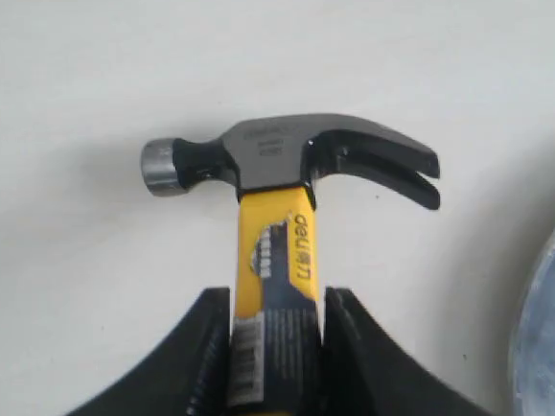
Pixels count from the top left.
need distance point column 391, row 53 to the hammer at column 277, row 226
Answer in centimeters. 12.1 centimetres or so.
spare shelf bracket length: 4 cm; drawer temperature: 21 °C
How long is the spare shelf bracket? The spare shelf bracket is 4 cm long.
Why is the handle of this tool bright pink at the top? It isn't pink; the top of the handle is yellow.
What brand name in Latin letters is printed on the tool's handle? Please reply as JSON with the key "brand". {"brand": "deli"}
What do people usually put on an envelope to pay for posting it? A postage stamp
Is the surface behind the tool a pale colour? Yes, the surface is a pale, whitish colour.
